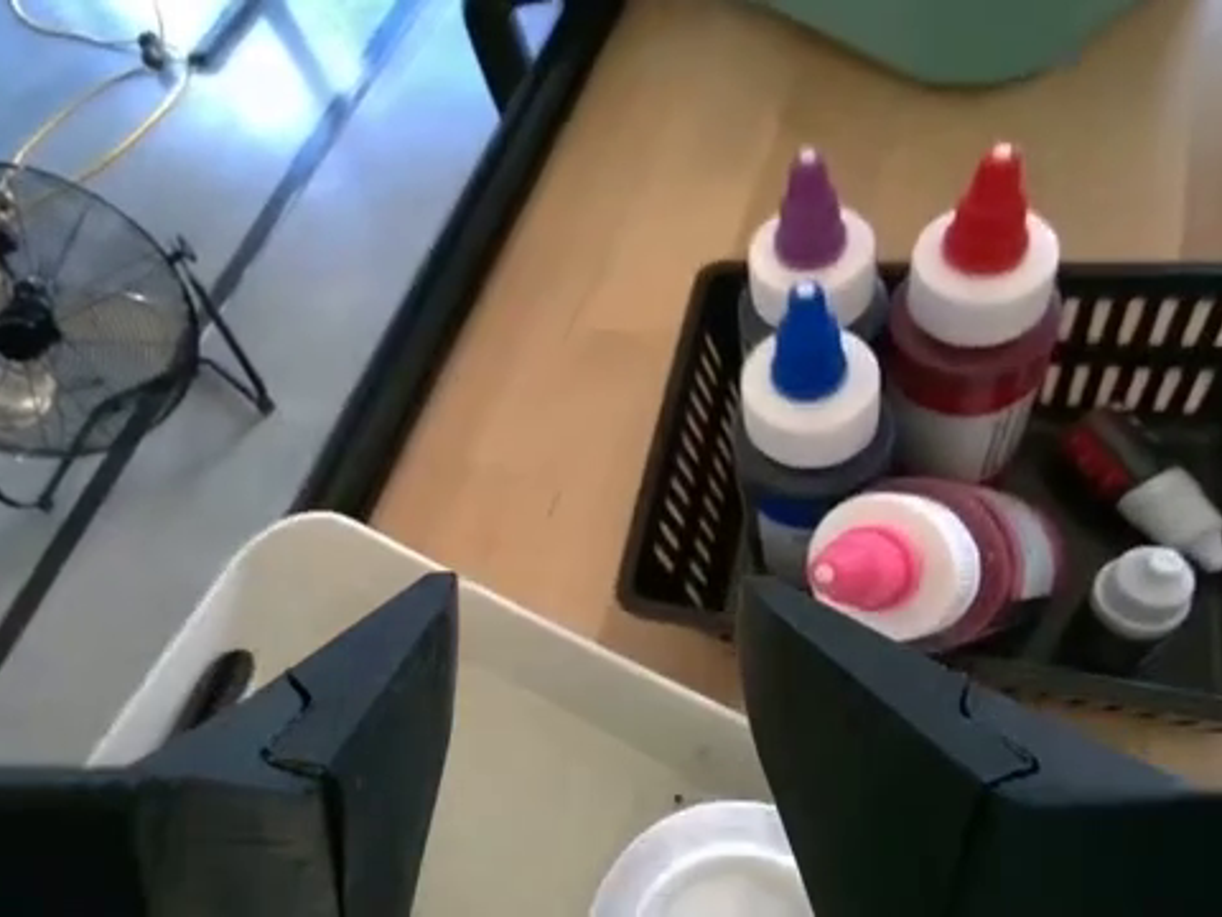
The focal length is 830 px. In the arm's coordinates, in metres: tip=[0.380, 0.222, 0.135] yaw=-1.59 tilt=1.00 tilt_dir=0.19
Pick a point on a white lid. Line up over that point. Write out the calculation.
White lid: pixel (709, 869)
Where the gripper would land: (721, 829)
Error right in the image ≈ 0.009 m
Error up in the image ≈ -0.028 m
Image right, in the arm's axes = (cos(yaw), sin(yaw)) = (cos(-1.59), sin(-1.59)) = (-0.019, -1.000)
Image up, in the arm's axes = (-sin(yaw), cos(yaw)) = (1.000, -0.019)
Move = error right × image right + error up × image up = 0.009 × (-0.019, -1.000) + (-0.028) × (1.000, -0.019) = (-0.028, -0.008) m
New position = tip + move = (0.380, 0.222) + (-0.028, -0.008) = (0.352, 0.214) m
Distance to move = √((-0.028)² + (-0.008)²) = 0.029 m
Lined up before the move (within 0.02 m)? 0.029 ≥ 0.02, so no
